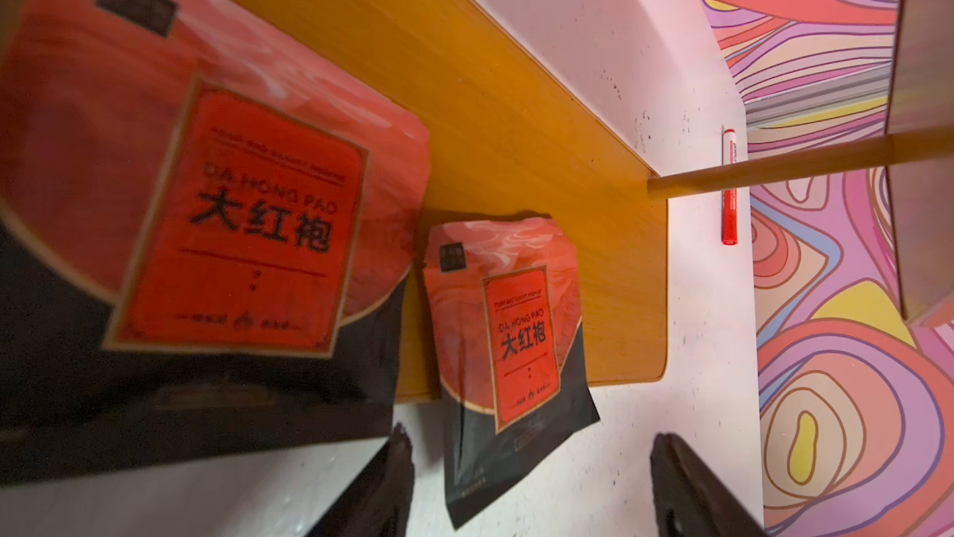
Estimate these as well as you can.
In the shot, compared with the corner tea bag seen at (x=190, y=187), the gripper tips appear lower.
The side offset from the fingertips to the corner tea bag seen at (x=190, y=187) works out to 6.7 centimeters to the left.
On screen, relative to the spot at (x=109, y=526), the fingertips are higher.
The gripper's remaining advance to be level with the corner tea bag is 0.9 centimeters.
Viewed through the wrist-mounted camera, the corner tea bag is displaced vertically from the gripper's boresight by 6.3 centimeters up.
